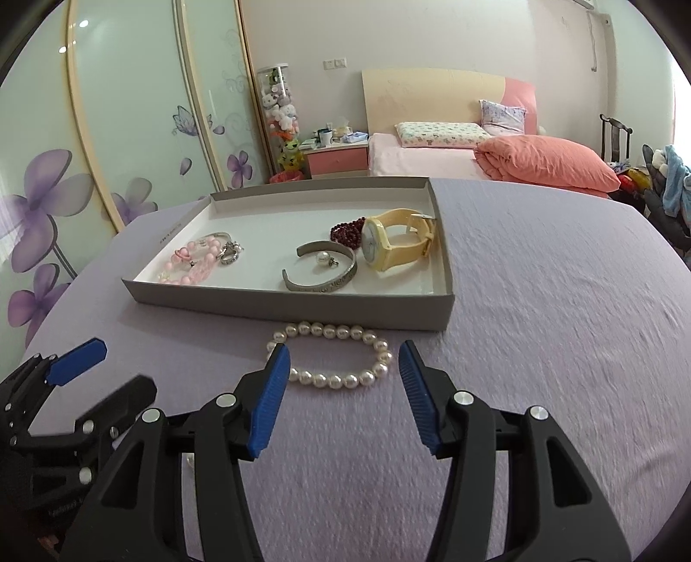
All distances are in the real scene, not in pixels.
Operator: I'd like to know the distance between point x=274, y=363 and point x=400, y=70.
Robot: 7.3 feet.
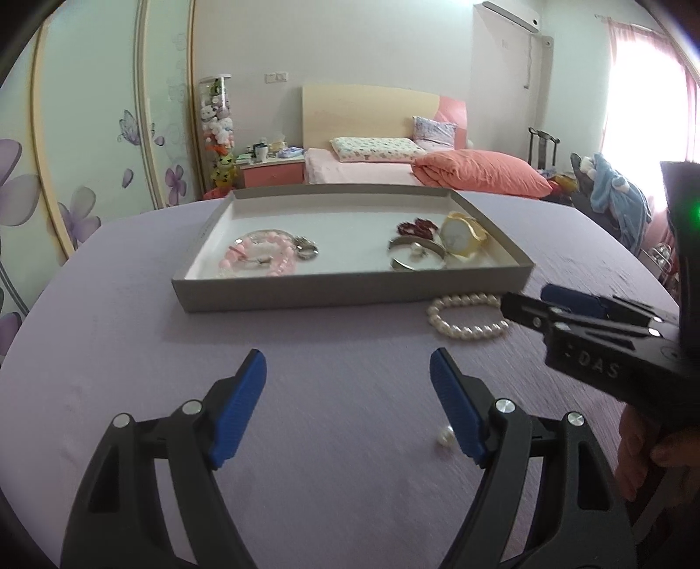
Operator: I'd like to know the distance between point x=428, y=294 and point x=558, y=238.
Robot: 1.1 feet.
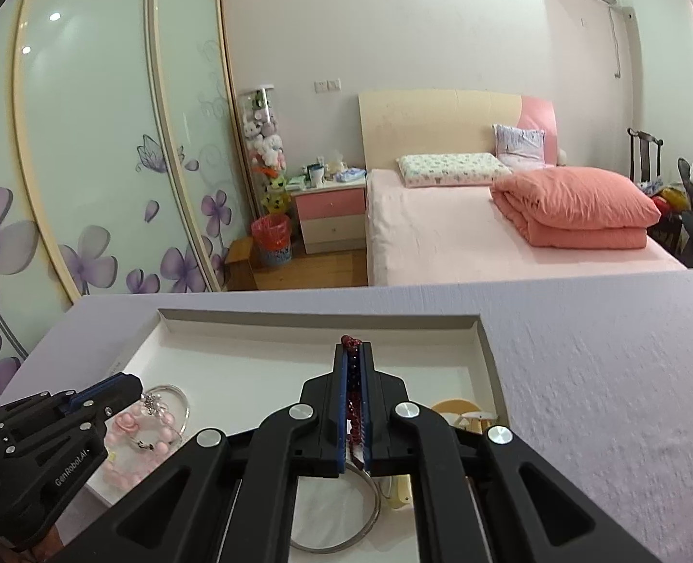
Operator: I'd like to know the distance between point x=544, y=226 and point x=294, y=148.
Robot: 5.6 feet.
